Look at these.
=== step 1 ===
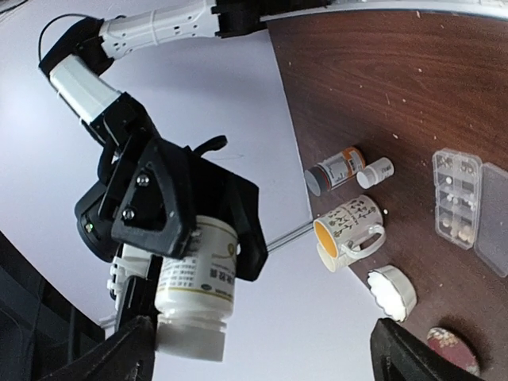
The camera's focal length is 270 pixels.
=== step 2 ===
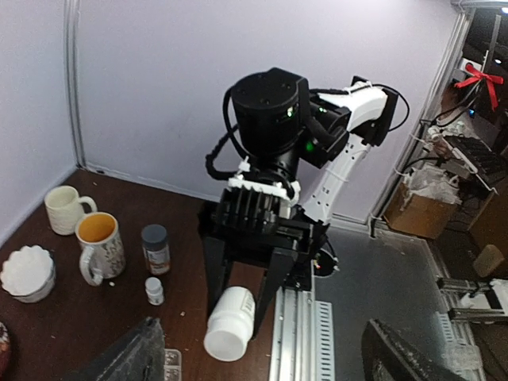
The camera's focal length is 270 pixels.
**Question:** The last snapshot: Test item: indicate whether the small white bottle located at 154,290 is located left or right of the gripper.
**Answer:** left

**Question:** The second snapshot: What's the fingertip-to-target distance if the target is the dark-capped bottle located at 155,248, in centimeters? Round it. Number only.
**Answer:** 44

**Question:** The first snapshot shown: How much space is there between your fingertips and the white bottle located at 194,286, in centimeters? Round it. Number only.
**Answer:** 3

